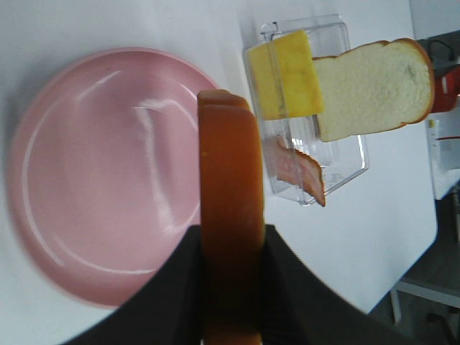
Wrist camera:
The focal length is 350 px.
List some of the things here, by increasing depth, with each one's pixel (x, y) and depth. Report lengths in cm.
pink plate: [103, 186]; 29.5 cm
yellow cheese slice: [299, 80]; 34.6 cm
bacon slice: [307, 170]; 36.0 cm
white bread slice: [379, 86]; 40.3 cm
clear plastic container: [341, 161]; 48.6 cm

